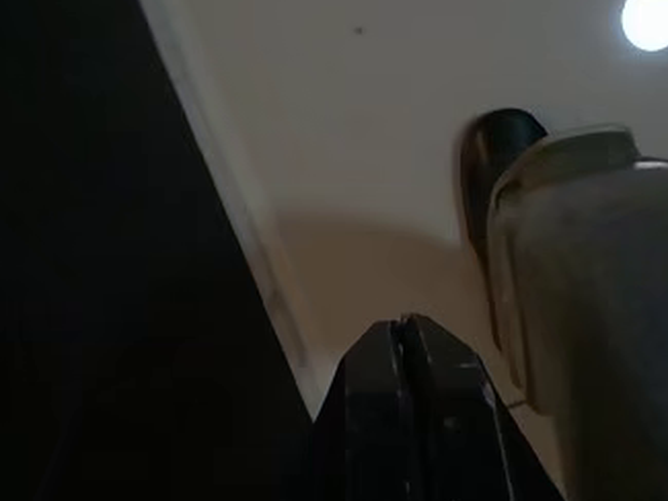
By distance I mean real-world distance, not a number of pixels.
1. What's the distance between the point at x=457, y=228 and the point at x=449, y=243?
0.5 inches
2. Which is the far one, the point at x=514, y=44 or the point at x=455, y=434?
the point at x=514, y=44
3. Need depth of the point at x=461, y=454 from the camera.
3.0 inches
